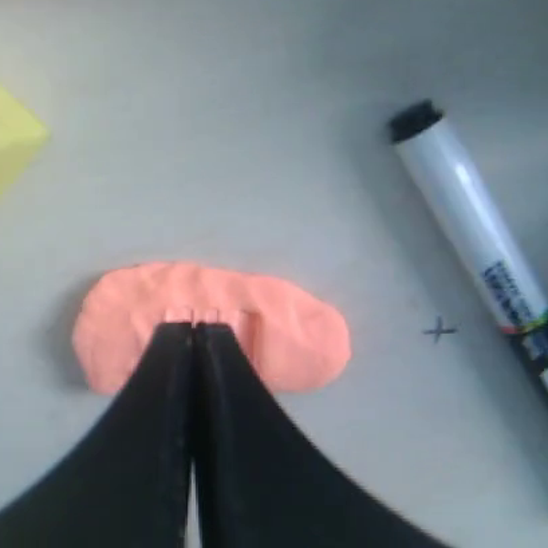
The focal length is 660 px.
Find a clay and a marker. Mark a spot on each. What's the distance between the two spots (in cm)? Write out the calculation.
Clay: pixel (292, 336), depth ~ 20.3 cm
Marker: pixel (432, 153), depth ~ 18.6 cm
Offset in the image plane ~ 6.6 cm
Depth offset = 20.3 - 18.6 = 1.7 cm
Distance = sqrt(offset in the image plane**2 + depth offset**2) = sqrt(6.6**2 + 1.7**2) = 6.8 cm
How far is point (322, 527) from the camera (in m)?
0.061
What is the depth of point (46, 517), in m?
0.061
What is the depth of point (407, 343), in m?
0.211
